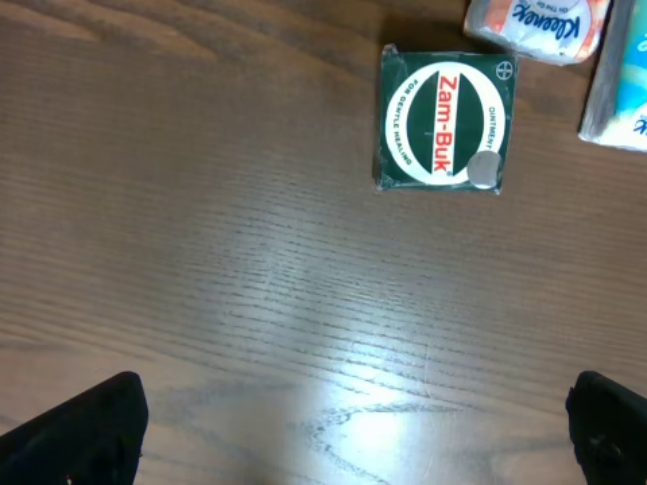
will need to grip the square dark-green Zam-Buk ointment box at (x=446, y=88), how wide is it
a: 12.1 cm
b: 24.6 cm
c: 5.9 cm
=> c
